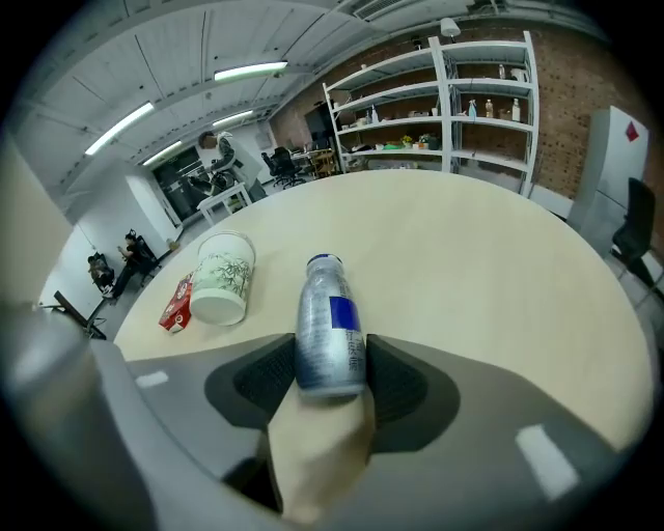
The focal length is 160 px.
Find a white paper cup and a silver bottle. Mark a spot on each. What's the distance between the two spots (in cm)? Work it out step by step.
White paper cup: at (224, 277), depth ≈ 13.9 cm
Silver bottle: at (330, 333), depth ≈ 8.8 cm
Gap in the image plane ≈ 11.0 cm
Depth gap = 13.9 - 8.8 = 5.1 cm
Straight-line distance = sqrt(gap in the image plane^2 + depth gap^2) = sqrt(11.0^2 + 5.1^2) = 12.1 cm
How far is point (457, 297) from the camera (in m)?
0.114
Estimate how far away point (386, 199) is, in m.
0.280
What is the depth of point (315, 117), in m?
2.822
